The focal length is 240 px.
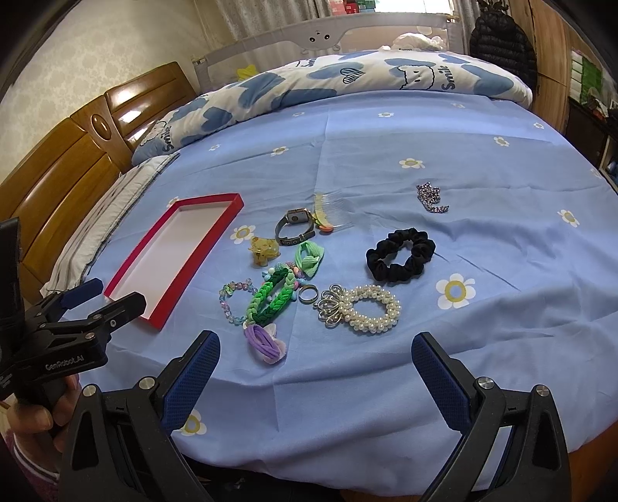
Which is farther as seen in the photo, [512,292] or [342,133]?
[342,133]

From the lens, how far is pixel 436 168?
38.1 centimetres

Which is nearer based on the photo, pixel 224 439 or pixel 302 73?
pixel 224 439

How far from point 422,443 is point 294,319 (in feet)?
0.594

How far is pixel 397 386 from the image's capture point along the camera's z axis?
0.580 feet

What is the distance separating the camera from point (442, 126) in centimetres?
49.2

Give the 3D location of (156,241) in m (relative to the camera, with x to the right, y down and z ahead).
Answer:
(-0.355, -0.052, 0.448)

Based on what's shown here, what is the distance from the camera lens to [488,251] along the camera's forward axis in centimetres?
24.3

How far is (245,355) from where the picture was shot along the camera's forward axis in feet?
0.769

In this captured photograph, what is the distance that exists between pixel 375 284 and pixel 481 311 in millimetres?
124

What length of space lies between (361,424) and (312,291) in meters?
0.157

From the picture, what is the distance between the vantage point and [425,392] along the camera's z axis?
6.44 inches

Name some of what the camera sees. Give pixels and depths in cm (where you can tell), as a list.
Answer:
- quilt (336, 83): 72.2 cm
- purple hair tie (266, 342)

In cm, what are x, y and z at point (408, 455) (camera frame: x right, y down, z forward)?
(7.7, 15.7, 13.8)

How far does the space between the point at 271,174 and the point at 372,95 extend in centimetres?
58.3

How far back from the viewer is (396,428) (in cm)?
15.4

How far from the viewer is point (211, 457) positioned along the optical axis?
161 mm

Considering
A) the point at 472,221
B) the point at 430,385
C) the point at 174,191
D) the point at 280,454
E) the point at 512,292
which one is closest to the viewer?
the point at 430,385
